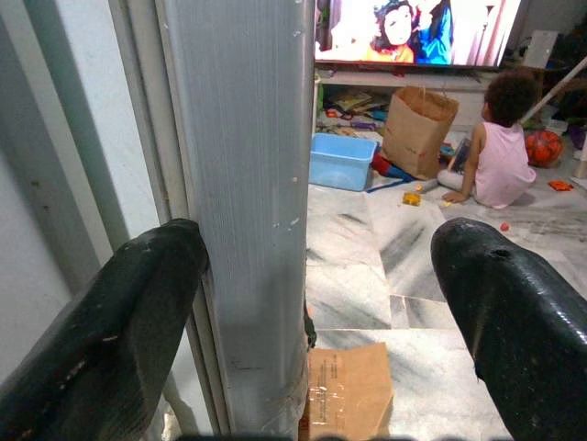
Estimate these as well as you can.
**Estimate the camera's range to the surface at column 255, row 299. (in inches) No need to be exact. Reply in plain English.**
The distance from the camera to the surface at column 255, row 299 is 4 in.

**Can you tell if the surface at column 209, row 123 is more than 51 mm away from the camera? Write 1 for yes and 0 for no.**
1

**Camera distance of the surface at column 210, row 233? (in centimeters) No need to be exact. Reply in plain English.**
The z-distance from the camera to the surface at column 210, row 233 is 10 cm.

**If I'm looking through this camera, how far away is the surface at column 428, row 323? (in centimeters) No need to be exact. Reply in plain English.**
From the lens, the surface at column 428, row 323 is about 105 cm away.

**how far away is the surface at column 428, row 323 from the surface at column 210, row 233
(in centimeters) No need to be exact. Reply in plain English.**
distance from the surface at column 210, row 233 to the surface at column 428, row 323 is roughly 107 cm

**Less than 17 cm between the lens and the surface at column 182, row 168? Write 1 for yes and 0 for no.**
1

